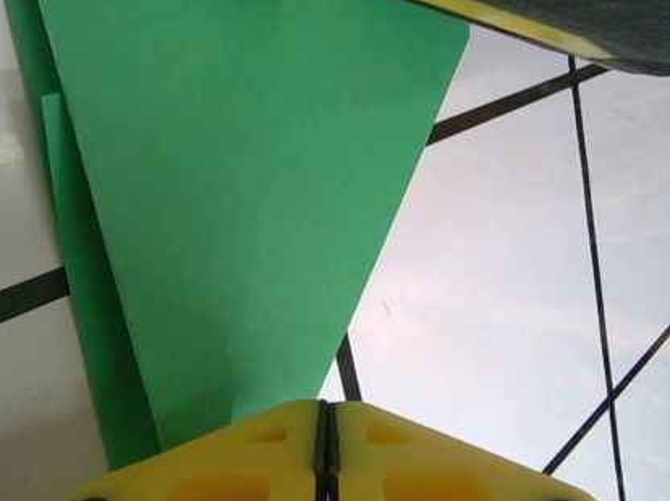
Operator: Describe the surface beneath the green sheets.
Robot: It is a white or pale surface crossed by dark lines, like a tiled floor.
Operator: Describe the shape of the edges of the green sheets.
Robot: Mostly straight
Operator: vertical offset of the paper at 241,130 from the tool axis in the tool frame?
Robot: Up by 3.7 centimetres
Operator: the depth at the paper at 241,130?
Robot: 10.2 centimetres
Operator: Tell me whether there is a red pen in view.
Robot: No, there is no red pen in view.
